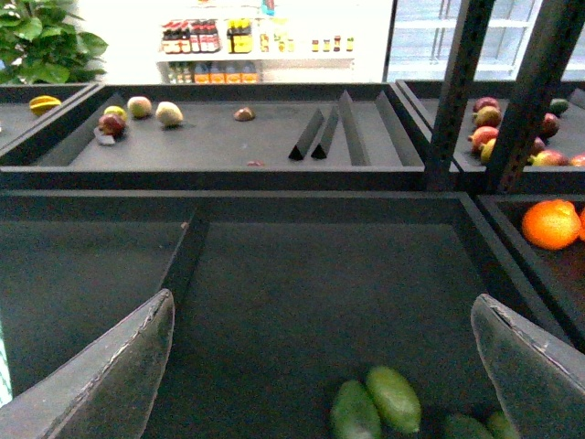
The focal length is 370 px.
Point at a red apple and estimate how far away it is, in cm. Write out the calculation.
Pixel: (112, 125)
Opposite edges: (102, 115), (120, 133)
Size in the image = sqrt((120 - 102)**2 + (133 - 115)**2) = 25 px
Real size ~ 8.3 cm
Distance = focal length * real size / size in the image = 370 * 8.3 / 25 = 122.8 cm
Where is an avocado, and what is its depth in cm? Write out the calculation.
Pixel: (354, 413)
Opposite edges: (331, 409), (376, 409)
Size in the image = 376 - 331 = 45 px
Real size ~ 5.6 cm
Distance = focal length * real size / size in the image = 370 * 5.6 / 45 = 46.0 cm
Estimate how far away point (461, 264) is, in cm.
72.8
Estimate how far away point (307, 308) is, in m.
0.637
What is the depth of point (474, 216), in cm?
75.2
